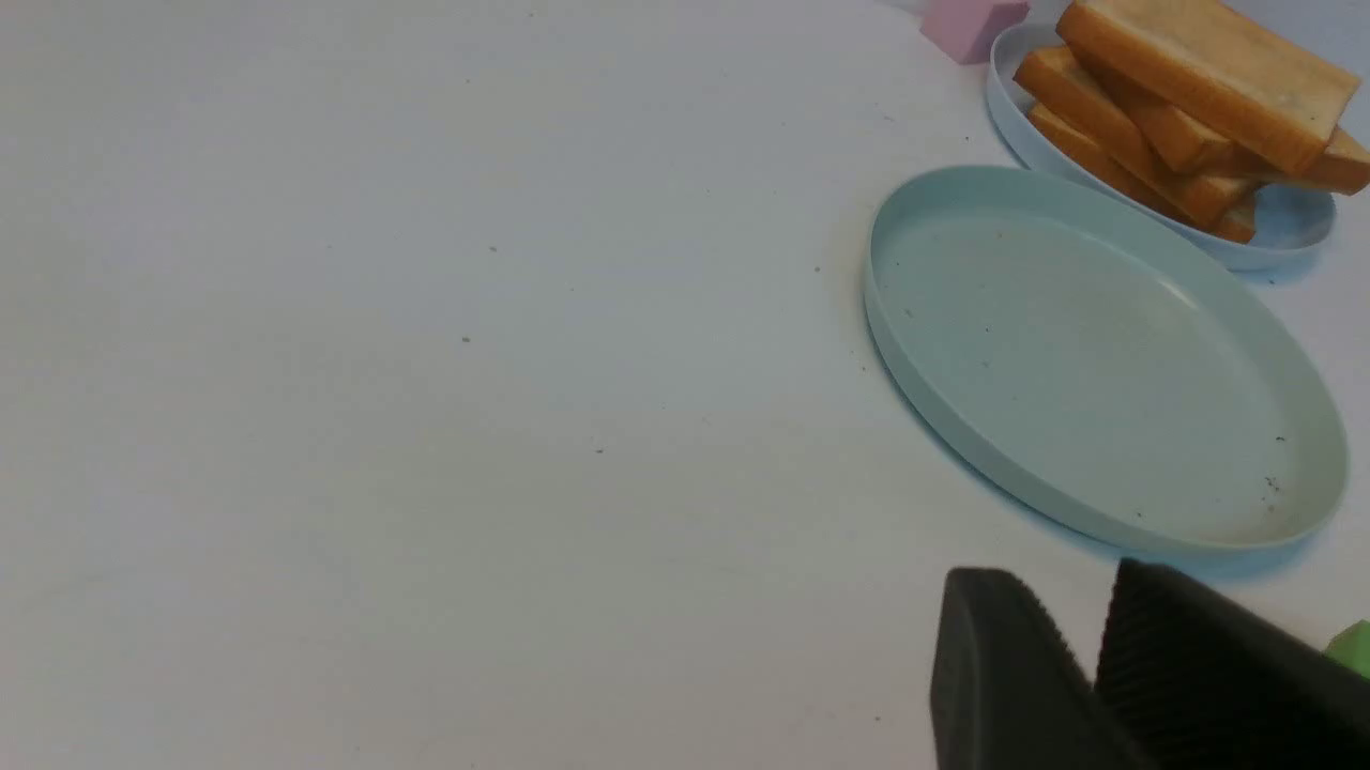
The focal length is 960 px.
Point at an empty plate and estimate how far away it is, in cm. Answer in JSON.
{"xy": [1092, 353], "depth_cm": 36.4}
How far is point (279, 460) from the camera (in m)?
0.238
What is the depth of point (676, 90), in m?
0.412
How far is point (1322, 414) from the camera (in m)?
0.358
